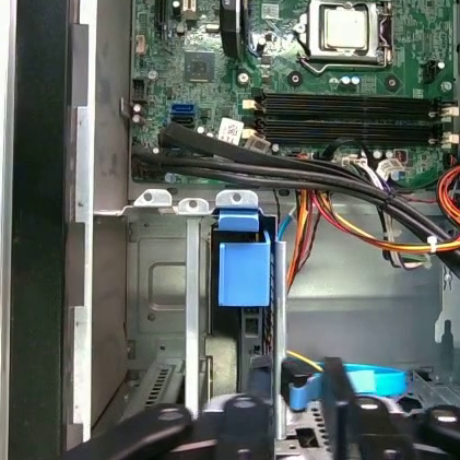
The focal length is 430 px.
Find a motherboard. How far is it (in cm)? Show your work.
Position in the image: (285, 45)
Endpoints: (132, 60), (453, 60)
Size in the image = 453 - 132 = 321 px
Actual size: about 24.5 cm
Depth = focal length * actual size / size in the image = 430 * 24.5 / 321 = 32.8 cm
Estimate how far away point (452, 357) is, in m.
0.337
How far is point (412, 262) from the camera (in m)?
0.304
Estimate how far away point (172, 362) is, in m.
0.318
